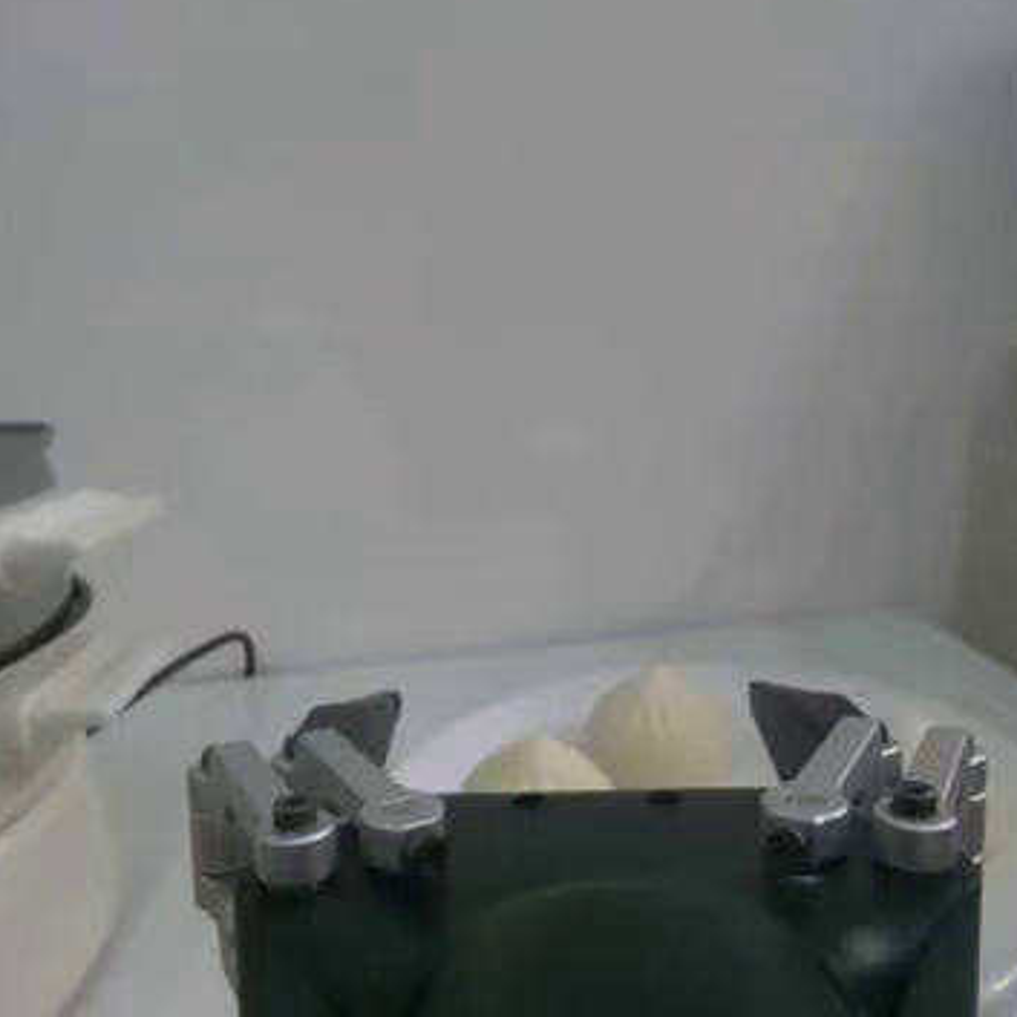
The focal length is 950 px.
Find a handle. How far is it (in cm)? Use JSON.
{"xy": [12, 548], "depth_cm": 30.6}
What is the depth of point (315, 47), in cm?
65.8
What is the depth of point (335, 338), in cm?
69.5
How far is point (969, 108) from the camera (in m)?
0.737
